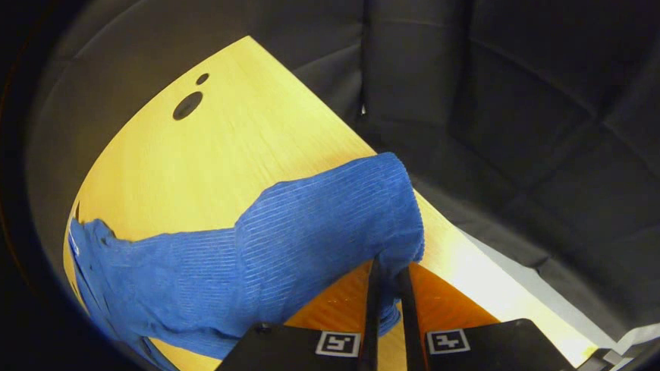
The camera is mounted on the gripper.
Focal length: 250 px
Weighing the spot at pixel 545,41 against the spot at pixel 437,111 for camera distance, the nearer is the spot at pixel 545,41.
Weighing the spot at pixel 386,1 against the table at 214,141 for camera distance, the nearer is the table at 214,141.
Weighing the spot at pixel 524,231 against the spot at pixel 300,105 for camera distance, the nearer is the spot at pixel 300,105.
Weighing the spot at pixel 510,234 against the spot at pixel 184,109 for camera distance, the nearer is the spot at pixel 184,109.
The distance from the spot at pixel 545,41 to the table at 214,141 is 499 millimetres.
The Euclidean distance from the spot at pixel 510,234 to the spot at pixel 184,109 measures 957 millimetres.
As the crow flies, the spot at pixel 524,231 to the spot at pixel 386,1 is 857 millimetres.
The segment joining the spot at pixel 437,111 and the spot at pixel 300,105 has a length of 504 millimetres.
